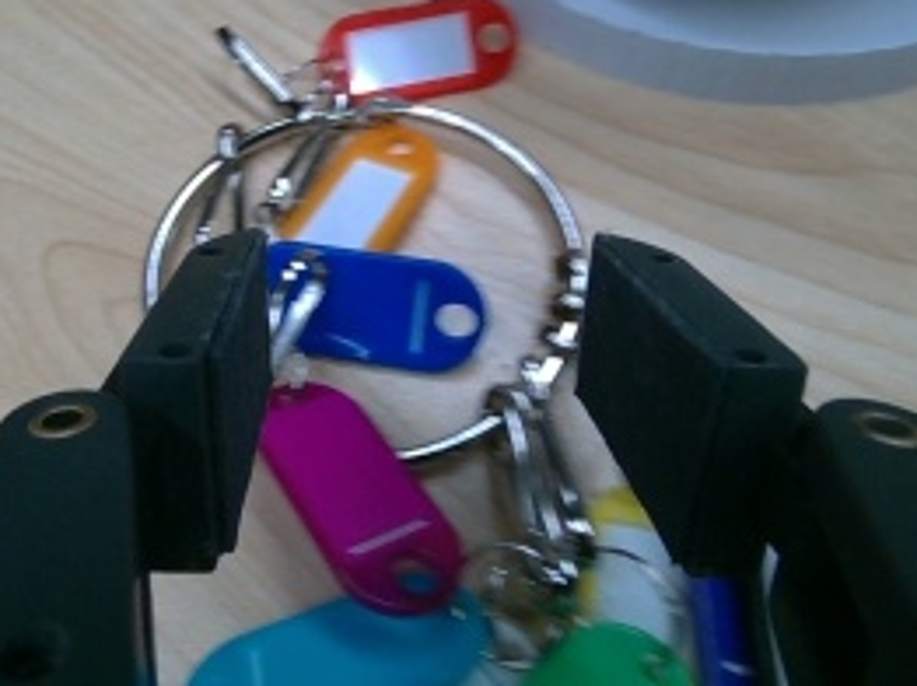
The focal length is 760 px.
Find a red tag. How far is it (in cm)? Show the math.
Position in the image: (421, 50)
Endpoints: (327, 67), (517, 33)
Size in the image = sqrt((517 - 327)^2 + (67 - 33)^2) = 193 px
Actual size ≈ 4.6 cm
Depth = focal length * actual size / size in the image = 760 * 4.6 / 193 = 18.1 cm
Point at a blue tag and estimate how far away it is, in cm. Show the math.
Position in the image: (400, 313)
Endpoints: (367, 360), (382, 253)
Size in the image = sqrt((382 - 367)^2 + (360 - 253)^2) = 108 px
Actual size ≈ 2.1 cm
Depth = focal length * actual size / size in the image = 760 * 2.1 / 108 = 14.8 cm
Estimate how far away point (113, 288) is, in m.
0.160
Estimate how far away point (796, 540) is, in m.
0.070
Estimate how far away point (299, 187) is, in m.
0.167
